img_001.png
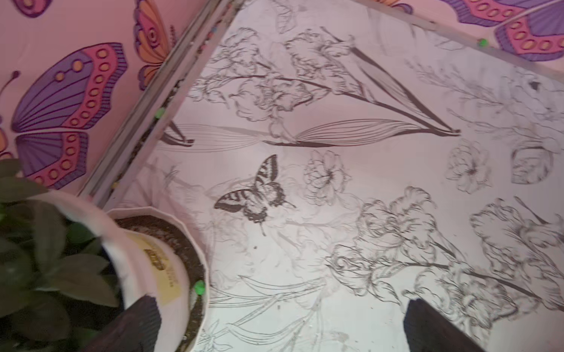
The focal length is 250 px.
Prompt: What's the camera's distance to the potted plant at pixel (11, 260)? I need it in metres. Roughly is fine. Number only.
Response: 0.11

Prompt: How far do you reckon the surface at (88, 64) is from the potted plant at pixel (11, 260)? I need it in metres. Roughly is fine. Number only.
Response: 0.25

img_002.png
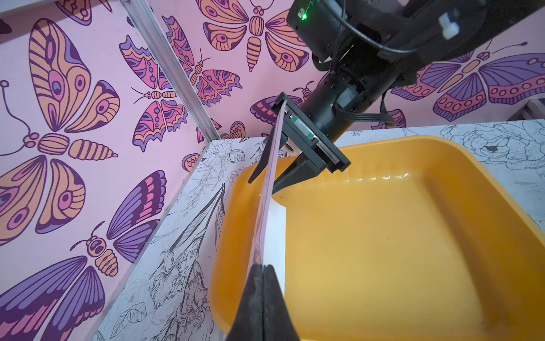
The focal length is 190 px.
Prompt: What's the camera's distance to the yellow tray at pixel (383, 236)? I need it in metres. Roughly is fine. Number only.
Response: 0.29

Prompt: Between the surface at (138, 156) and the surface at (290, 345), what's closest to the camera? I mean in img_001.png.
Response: surface at (290, 345)

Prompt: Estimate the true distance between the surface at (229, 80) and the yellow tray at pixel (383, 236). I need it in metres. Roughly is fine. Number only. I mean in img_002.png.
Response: 0.47

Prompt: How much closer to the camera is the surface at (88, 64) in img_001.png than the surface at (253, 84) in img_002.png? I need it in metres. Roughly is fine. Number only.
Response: 0.20

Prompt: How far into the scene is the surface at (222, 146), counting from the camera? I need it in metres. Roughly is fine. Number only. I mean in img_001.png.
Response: 0.31

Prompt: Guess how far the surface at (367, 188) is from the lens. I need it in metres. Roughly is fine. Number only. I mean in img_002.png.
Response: 0.34

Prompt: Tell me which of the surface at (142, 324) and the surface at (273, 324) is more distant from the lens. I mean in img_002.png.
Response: surface at (142, 324)

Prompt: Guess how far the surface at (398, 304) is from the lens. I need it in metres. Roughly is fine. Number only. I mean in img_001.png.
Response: 0.27

